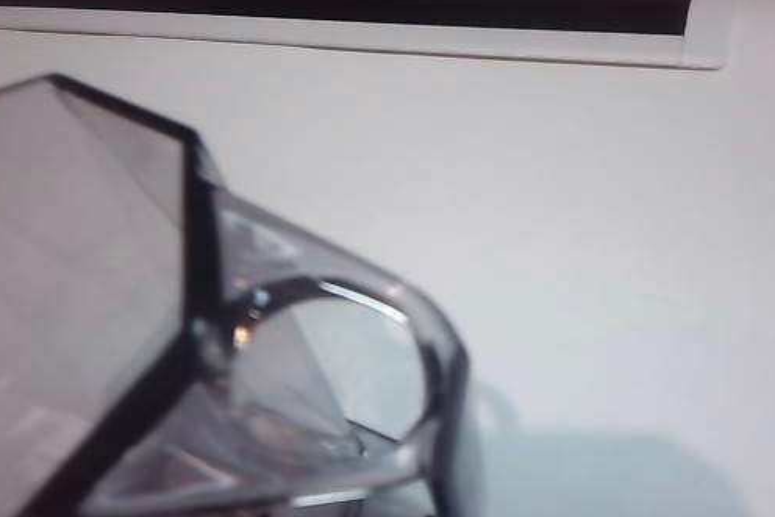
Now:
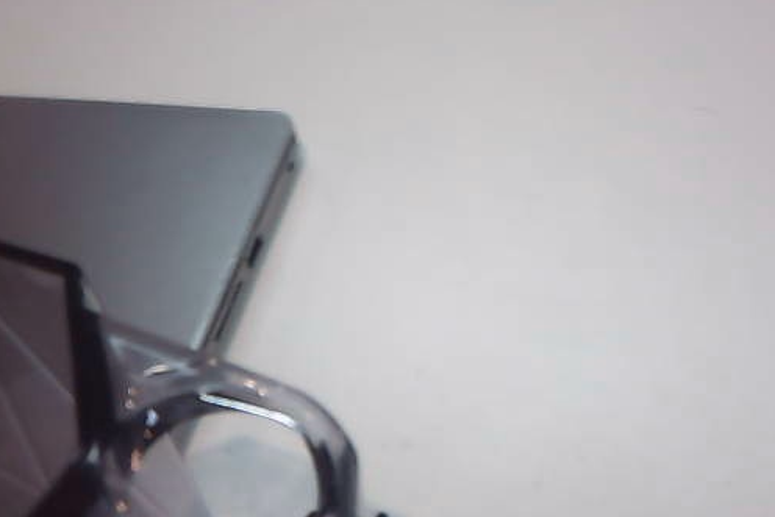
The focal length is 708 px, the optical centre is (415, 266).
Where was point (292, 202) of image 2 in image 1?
out of view
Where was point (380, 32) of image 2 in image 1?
out of view
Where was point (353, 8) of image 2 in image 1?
[758, 415]
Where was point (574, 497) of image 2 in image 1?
out of view
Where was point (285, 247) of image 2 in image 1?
out of view
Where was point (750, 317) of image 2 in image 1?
out of view
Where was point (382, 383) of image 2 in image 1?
out of view
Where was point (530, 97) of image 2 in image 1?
out of view
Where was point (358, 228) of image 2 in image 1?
out of view
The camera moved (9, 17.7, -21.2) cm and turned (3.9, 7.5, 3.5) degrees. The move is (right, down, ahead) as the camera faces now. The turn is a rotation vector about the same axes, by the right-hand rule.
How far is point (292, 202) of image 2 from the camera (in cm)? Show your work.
Same point in image 1: out of view, so can't triangulate
Depth by eye ≈ 29.8 cm
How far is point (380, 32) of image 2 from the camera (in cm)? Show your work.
Same point in image 1: out of view, so can't triangulate
Depth by eye ≈ 36.2 cm
